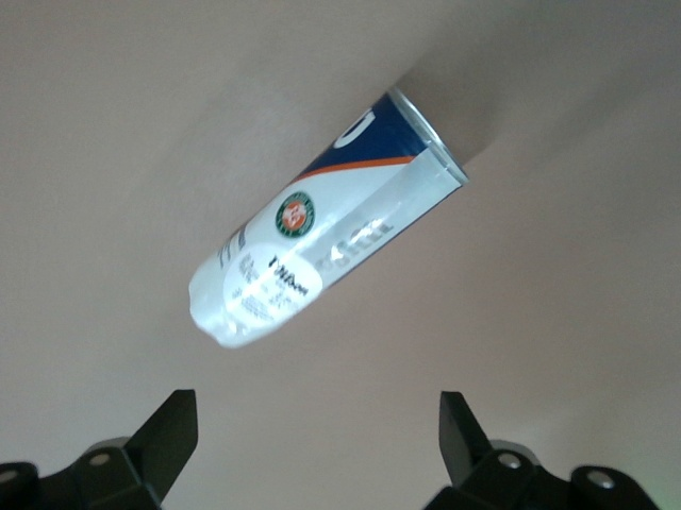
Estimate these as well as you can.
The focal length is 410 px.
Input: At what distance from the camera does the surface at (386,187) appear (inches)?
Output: 9.5 inches
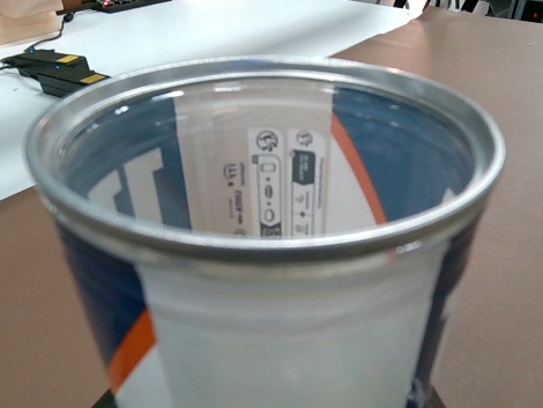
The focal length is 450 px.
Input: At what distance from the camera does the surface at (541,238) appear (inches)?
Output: 14.6 inches
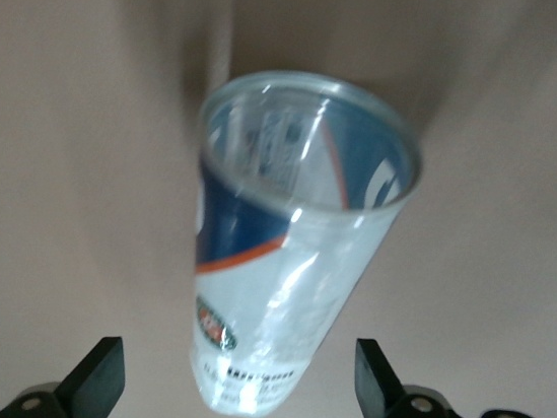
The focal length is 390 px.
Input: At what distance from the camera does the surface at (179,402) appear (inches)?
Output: 17.4 inches
